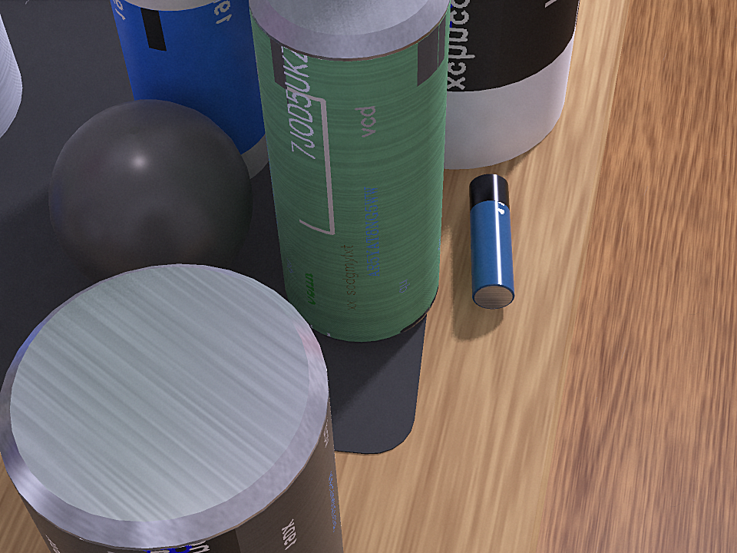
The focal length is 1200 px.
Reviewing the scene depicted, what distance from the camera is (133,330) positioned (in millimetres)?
275

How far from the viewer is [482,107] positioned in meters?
0.425

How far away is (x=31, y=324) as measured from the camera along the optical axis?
1.348 ft

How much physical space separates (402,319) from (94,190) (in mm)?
107

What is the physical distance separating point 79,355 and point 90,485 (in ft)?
0.109

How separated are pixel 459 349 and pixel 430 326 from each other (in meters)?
0.013

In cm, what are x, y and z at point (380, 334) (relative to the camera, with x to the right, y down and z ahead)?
(0.4, 1.9, 39.5)

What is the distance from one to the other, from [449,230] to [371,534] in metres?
0.122

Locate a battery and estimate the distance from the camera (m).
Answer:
[490,242], 0.411 m

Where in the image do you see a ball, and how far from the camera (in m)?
(149, 191), 0.366 m

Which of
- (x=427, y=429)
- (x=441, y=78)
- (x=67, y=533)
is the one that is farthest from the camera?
(x=427, y=429)

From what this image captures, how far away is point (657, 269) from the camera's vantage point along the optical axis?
4.593 ft

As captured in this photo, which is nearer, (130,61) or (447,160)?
(130,61)

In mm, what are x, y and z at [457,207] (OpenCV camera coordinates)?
(33, -25, 439)

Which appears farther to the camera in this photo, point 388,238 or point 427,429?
point 427,429

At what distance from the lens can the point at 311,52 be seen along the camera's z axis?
0.981 feet

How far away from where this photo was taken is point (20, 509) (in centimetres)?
36.9

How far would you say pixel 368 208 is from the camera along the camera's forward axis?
34.4 cm

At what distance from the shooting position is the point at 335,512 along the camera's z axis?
30.2cm
